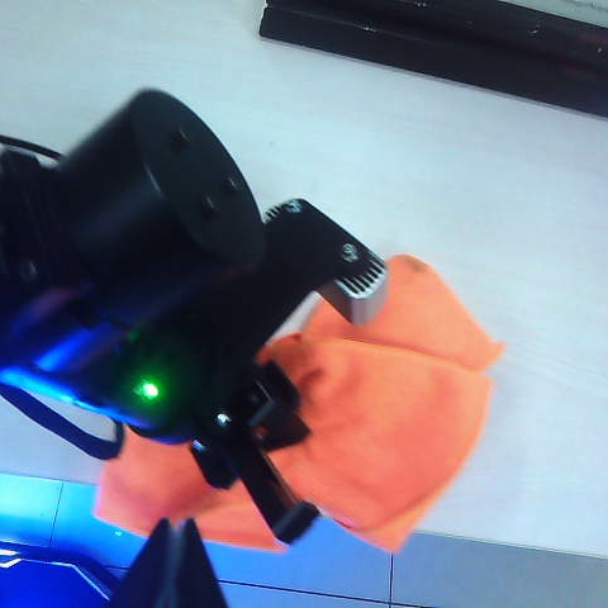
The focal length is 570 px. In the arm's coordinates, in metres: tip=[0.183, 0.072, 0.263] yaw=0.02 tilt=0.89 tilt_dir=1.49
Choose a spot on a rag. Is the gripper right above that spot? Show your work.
Rag: pixel (392, 419)
Going straight down, the gripper lands at: (166, 508)
Error right in the picture ≈ 0.118 m
Error up in the picture ≈ 0.048 m
Picture right, in the arm's axes = (cos(yaw), sin(yaw)) = (cos(0.02), sin(0.02)) = (1.000, 0.020)
Picture up, in the arm's axes = (-sin(yaw), cos(yaw)) = (-0.020, 1.000)
Move = error right × picture right + error up × picture up = 0.118 × (1.000, 0.020) + 0.048 × (-0.020, 1.000) = (0.117, 0.050) m
Target = tip + move = (0.183, 0.072) + (0.117, 0.050) = (0.300, 0.122) m
Length of the move = √(0.117² + 0.050²) = 0.127 m
Lined up (within 0.02 m)? 0.127 ≥ 0.02, so no
